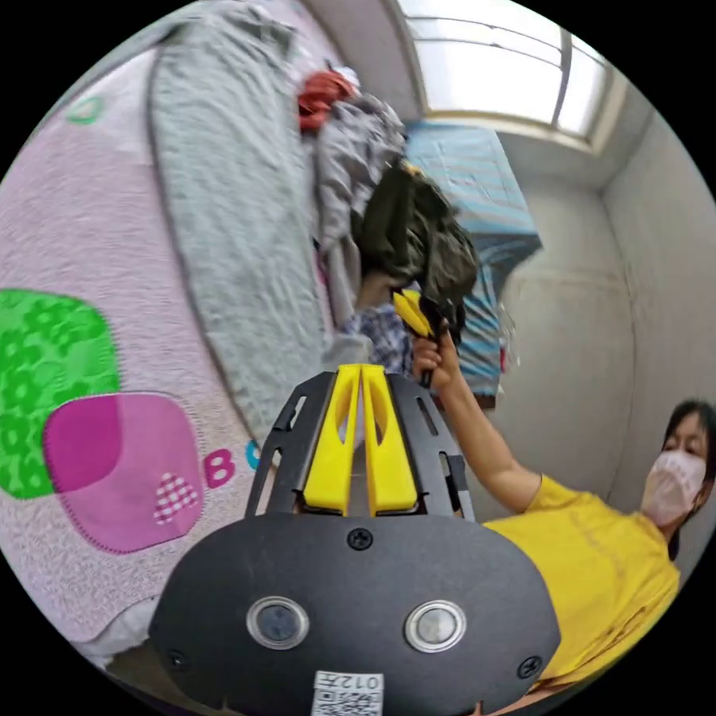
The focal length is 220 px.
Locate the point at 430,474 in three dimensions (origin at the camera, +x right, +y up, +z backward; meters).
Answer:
(0.025, -0.039, -0.067)

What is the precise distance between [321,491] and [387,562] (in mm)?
30

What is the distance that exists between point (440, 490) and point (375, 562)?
0.032 meters

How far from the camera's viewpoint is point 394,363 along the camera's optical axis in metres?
0.642

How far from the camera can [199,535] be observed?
156 mm

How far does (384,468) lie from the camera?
0.228 ft

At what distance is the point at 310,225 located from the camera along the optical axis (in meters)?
0.427

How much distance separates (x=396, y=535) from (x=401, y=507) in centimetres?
1.5

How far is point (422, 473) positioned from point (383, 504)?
0.017 m

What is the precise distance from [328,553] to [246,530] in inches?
0.89

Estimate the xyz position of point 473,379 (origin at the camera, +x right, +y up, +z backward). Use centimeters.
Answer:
(65.2, -11.6, -116.3)

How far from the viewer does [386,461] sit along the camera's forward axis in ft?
0.236

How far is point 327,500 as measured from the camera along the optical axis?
60 mm

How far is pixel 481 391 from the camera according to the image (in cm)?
115.5

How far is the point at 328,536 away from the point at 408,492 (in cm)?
2.9

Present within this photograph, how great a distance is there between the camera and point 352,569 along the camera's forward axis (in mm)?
37

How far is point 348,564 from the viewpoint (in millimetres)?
38

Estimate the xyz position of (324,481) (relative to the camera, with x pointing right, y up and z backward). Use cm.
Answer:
(-1.1, -4.0, -6.5)
